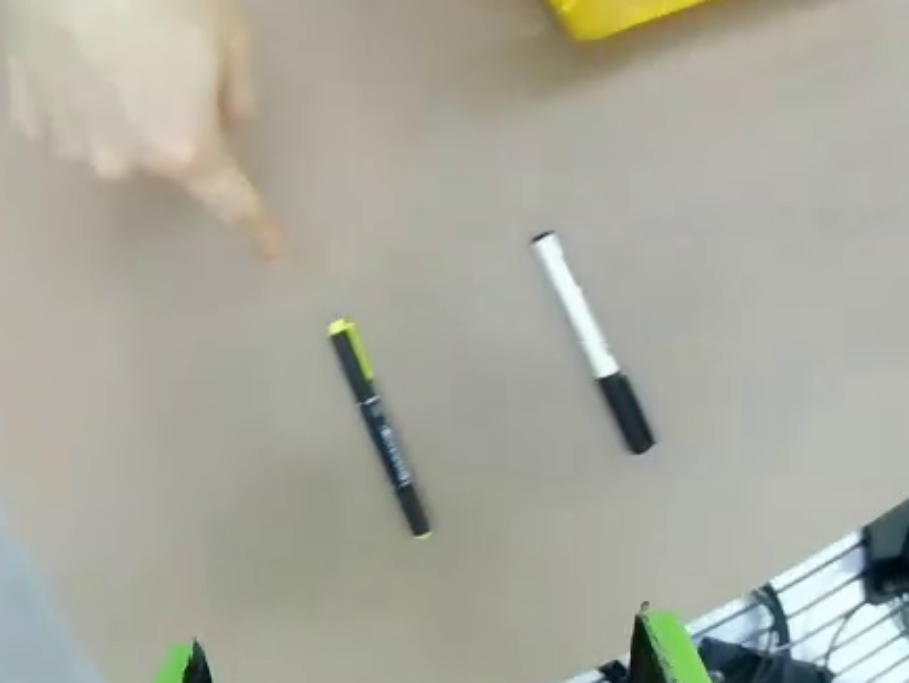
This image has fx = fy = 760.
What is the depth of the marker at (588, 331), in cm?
43.7
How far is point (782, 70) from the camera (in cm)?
38.7
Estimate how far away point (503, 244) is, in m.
0.415
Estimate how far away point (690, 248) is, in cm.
40.8
